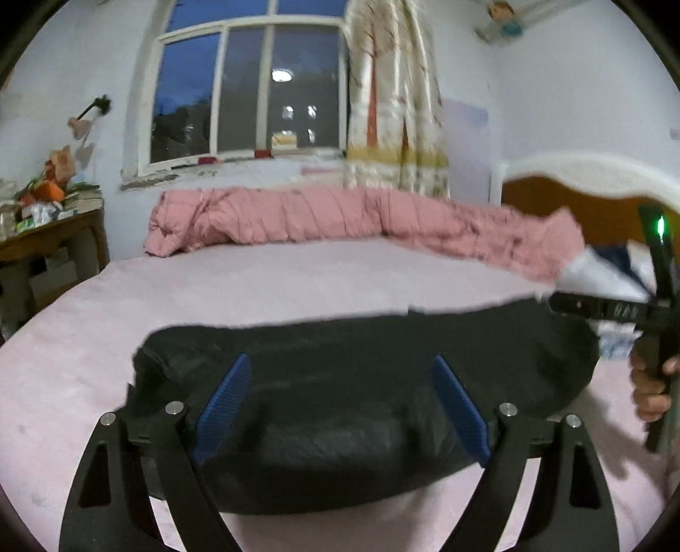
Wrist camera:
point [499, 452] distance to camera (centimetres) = 5
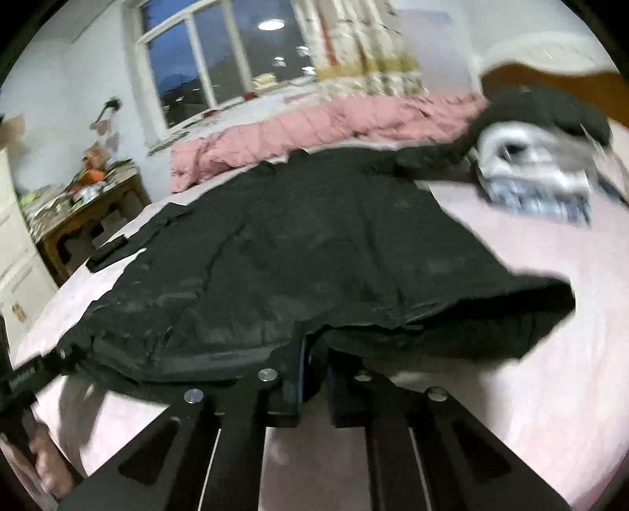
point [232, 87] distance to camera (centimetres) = 120
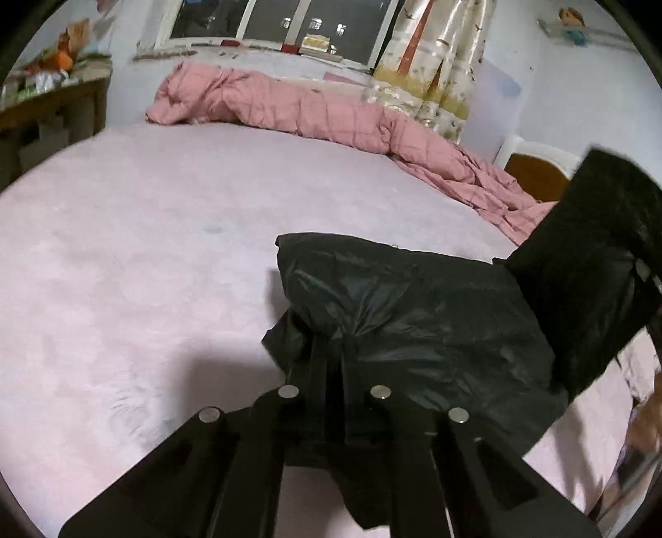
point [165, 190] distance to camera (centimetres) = 31
